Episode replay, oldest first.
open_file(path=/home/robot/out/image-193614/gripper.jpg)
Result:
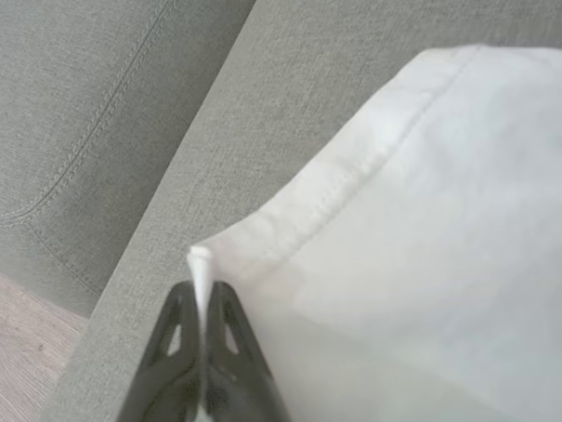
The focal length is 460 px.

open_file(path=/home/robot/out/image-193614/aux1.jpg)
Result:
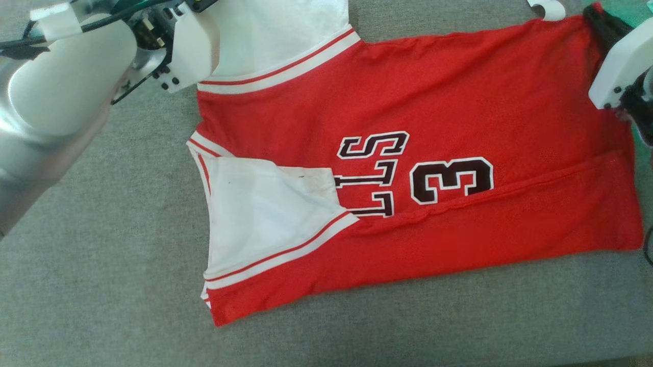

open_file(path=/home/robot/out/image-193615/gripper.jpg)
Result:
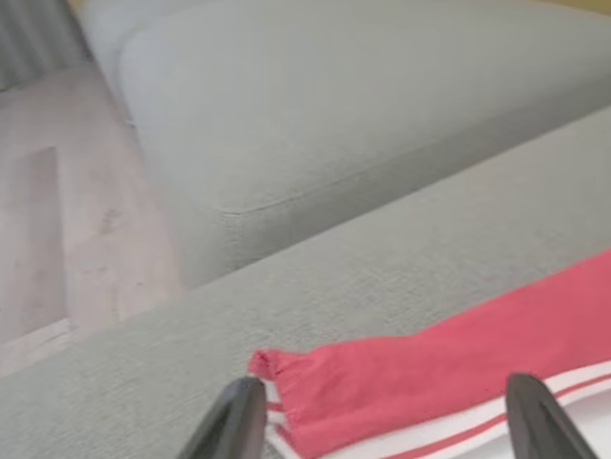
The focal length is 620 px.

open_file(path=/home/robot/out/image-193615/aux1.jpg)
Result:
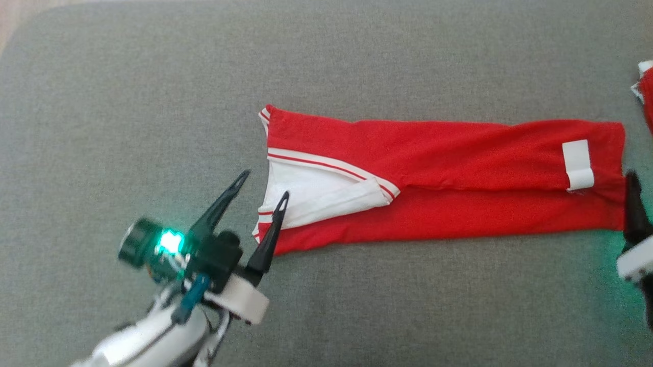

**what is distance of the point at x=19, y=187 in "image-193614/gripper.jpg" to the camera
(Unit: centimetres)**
The distance from the camera to the point at x=19, y=187 in "image-193614/gripper.jpg" comes out to 31.7 centimetres.

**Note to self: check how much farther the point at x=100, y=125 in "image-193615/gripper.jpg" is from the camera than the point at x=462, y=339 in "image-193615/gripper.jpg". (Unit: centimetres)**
The point at x=100, y=125 in "image-193615/gripper.jpg" sits deeper in the scene than the point at x=462, y=339 in "image-193615/gripper.jpg", by 206.4 centimetres.

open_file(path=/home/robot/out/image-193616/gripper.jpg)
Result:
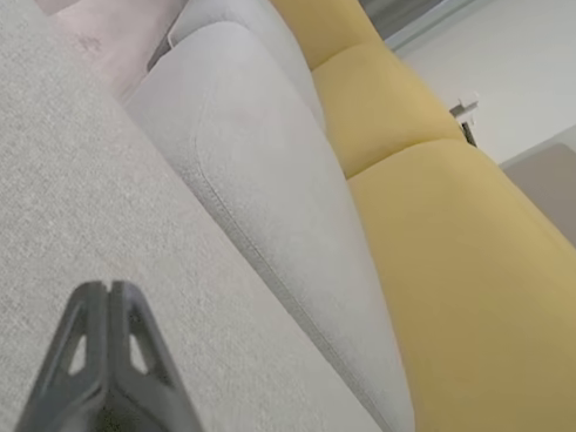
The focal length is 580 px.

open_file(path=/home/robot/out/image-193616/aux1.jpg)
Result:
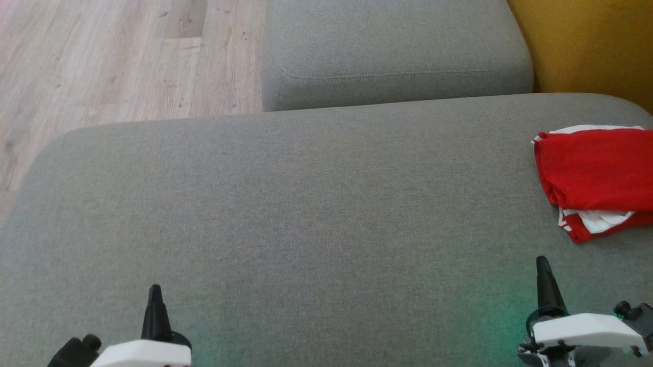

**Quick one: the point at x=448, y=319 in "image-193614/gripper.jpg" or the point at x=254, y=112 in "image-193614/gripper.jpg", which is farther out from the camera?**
Comparing how far the point at x=254, y=112 in "image-193614/gripper.jpg" and the point at x=448, y=319 in "image-193614/gripper.jpg" are from the camera, the farther is the point at x=254, y=112 in "image-193614/gripper.jpg".

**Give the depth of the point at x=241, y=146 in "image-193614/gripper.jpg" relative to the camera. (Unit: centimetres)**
Measured from the camera, the point at x=241, y=146 in "image-193614/gripper.jpg" is 22.0 centimetres away.

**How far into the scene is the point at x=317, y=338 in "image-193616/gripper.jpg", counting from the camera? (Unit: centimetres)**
The point at x=317, y=338 in "image-193616/gripper.jpg" sits 71.7 centimetres from the camera.

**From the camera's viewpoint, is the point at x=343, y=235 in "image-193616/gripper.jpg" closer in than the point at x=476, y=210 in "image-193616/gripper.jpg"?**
yes

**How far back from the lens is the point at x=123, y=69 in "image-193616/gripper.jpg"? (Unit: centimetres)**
The depth of the point at x=123, y=69 in "image-193616/gripper.jpg" is 161.8 centimetres.

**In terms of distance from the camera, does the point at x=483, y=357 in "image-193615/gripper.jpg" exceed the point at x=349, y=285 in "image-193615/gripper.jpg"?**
no

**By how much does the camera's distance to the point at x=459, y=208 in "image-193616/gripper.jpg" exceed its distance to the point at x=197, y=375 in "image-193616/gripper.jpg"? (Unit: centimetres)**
The depth gap between the point at x=197, y=375 in "image-193616/gripper.jpg" and the farther point at x=459, y=208 in "image-193616/gripper.jpg" is 113.7 centimetres.

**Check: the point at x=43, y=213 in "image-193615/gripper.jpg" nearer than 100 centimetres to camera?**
no

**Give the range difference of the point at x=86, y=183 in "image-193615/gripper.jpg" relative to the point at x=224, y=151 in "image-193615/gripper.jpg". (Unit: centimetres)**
Measured from the camera, the point at x=86, y=183 in "image-193615/gripper.jpg" sits behind the point at x=224, y=151 in "image-193615/gripper.jpg" by 115.8 centimetres.

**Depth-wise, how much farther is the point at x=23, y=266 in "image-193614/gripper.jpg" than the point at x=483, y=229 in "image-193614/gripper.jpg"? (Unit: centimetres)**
Subtracting the depth of the point at x=483, y=229 in "image-193614/gripper.jpg" from that of the point at x=23, y=266 in "image-193614/gripper.jpg" gives 18.5 centimetres.

